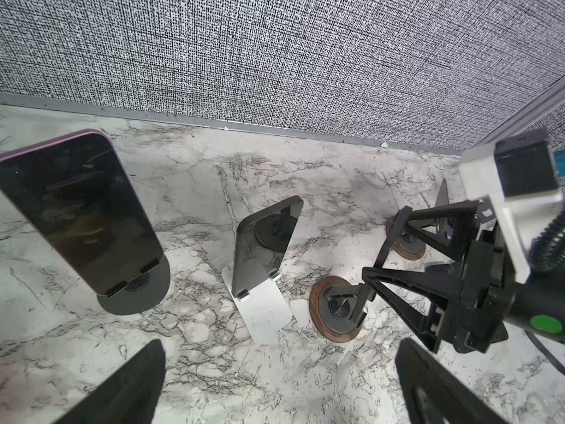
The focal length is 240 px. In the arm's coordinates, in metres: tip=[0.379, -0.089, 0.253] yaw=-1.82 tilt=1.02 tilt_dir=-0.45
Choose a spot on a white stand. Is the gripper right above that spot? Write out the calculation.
White stand: at (261, 319)
Going straight down, the gripper lands at: (216, 361)
Gap right in the picture ≈ 0.055 m
Gap up in the picture ≈ 0.047 m
Picture right, in the arm's axes = (cos(yaw), sin(yaw)) = (cos(-1.82), sin(-1.82)) = (-0.247, -0.969)
Picture up, in the arm's axes = (-sin(yaw), cos(yaw)) = (0.969, -0.247)
Move = gap right * picture right + gap up * picture up = 0.055 * (-0.247, -0.969) + 0.047 * (0.969, -0.247) = (0.032, -0.065) m
Target = tip + move = (0.379, -0.089) + (0.032, -0.065) = (0.411, -0.154) m
Distance to move = sqrt(0.032^2 + (-0.065)^2) = 0.072 m
Lined up (within 0.02 m)? 0.072 >= 0.02, so no
